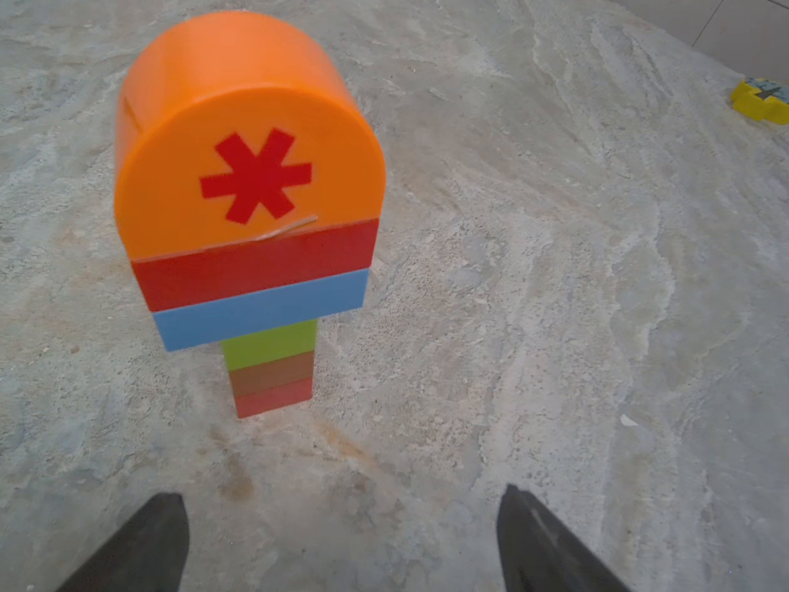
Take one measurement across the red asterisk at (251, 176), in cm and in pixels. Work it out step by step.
Actual span ≈ 2.2 cm
Endpoints: (200, 182), (311, 171)
Span in the image = √((311 - 200)² + (182 - 171)²) = 112 px
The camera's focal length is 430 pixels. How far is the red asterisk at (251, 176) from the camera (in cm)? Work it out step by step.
Depth = focal length · actual span / span in the image = 430 · 2.2 / 112 = 8.4 cm
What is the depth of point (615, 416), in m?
0.182
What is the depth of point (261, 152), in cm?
8.3
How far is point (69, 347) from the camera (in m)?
0.180
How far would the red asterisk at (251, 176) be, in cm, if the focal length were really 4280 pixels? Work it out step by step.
Depth = focal length · actual span / span in the image = 4280 · 2.2 / 112 = 84.1 cm
